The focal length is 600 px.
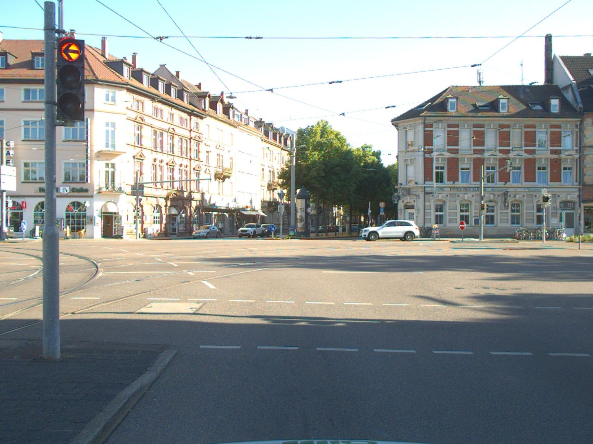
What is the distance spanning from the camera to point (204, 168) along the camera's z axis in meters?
76.8

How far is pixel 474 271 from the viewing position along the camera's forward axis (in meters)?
17.5

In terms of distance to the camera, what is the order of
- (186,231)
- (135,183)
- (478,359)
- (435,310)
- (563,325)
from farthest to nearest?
1. (186,231)
2. (135,183)
3. (435,310)
4. (563,325)
5. (478,359)

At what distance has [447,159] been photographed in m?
57.9

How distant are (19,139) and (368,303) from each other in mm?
54653

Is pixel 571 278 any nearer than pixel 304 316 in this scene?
No

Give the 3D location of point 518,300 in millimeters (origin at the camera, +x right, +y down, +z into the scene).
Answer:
(4298, 1459, 11601)

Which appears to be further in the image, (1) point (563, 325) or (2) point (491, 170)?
(2) point (491, 170)

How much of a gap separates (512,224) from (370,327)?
5380cm

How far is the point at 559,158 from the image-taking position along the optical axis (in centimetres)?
5805

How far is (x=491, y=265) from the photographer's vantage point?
19.4 m

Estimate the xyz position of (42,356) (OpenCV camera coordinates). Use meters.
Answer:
(-2.64, 1.34, 6.24)

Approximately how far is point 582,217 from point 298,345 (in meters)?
57.9

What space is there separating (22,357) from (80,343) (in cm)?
87

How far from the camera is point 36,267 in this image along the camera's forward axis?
58.5 ft

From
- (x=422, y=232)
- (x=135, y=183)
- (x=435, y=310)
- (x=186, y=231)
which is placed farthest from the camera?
(x=186, y=231)

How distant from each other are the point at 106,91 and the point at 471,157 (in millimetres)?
35790

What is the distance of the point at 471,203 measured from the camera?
190 ft

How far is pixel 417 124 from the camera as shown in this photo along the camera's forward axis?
58.1 m

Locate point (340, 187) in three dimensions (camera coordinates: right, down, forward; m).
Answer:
(5.16, -3.78, 69.49)

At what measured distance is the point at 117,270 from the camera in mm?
16858

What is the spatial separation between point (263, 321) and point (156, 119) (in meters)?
59.5

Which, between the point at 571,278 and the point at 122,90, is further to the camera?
the point at 122,90
